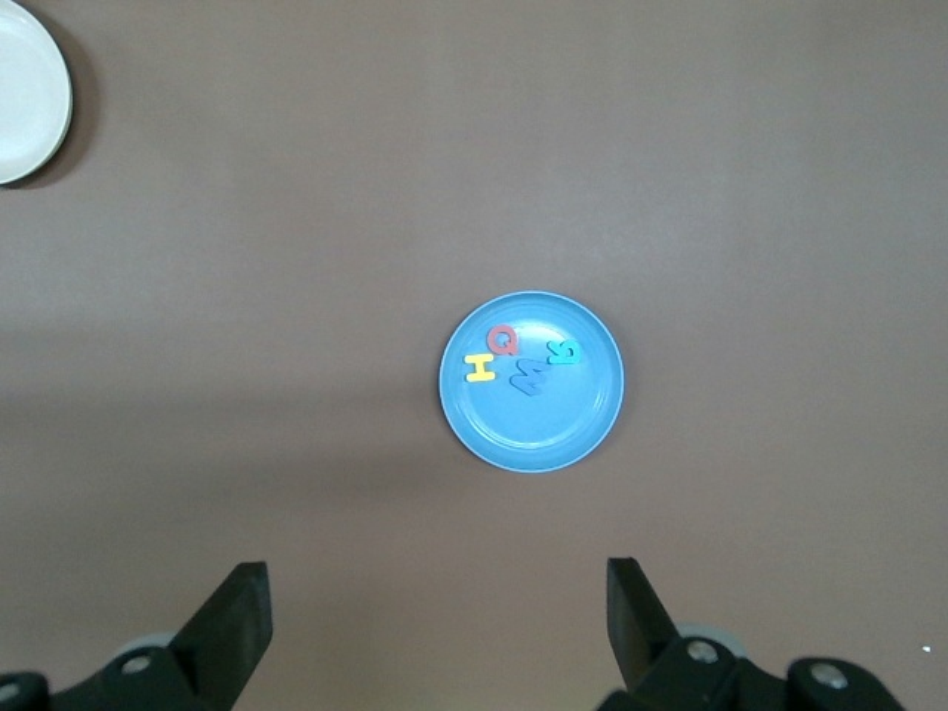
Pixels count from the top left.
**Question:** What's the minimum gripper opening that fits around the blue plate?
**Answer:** 19.5 centimeters.

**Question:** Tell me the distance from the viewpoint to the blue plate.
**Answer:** 62.7 centimeters.

